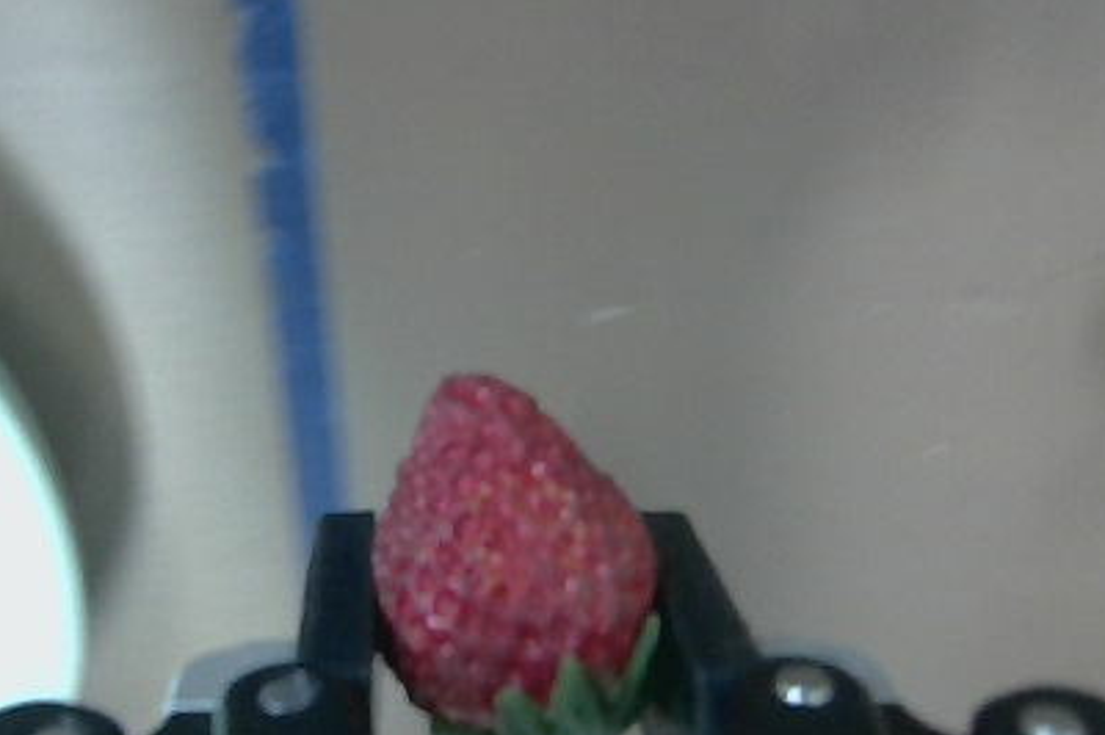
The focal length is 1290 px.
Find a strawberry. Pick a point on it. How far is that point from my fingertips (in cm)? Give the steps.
Where the fingertips would meet: at (506, 591), depth ≈ 15.9 cm
Strawberry: at (517, 509), depth ≈ 12.6 cm
Ahead = object depth − fingertip depth = 12.6 − 15.9 = -3.3 cm
Right of the fingertips ≈ -0.1 cm
Down from the fingertips ≈ -1.6 cm
Total distance = √(ahead² + right² + down²) = √((-3.3)² + (-0.1)² + (-1.6)²) = 3.7 cm
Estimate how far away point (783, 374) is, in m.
0.21
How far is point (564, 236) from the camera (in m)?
0.20
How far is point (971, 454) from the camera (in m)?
0.22
